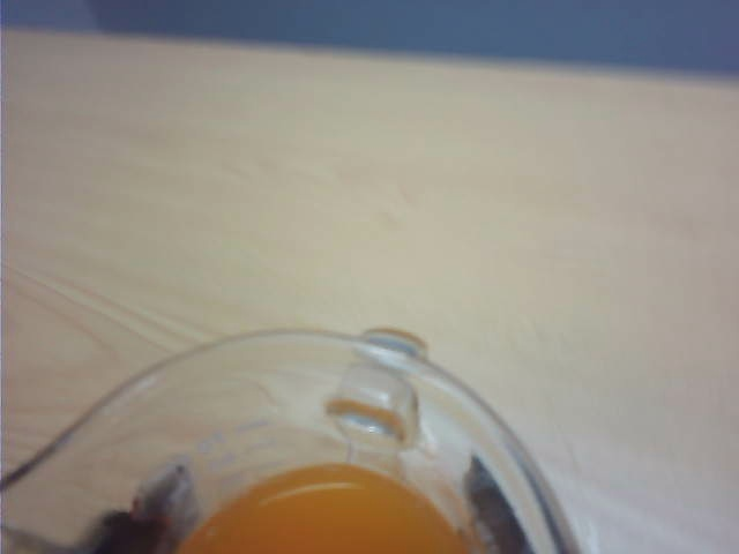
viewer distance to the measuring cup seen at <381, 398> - 22.6 centimeters
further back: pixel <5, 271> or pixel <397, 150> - pixel <397, 150>
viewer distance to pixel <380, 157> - 37.6 centimeters
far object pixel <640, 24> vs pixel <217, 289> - pixel <640, 24>
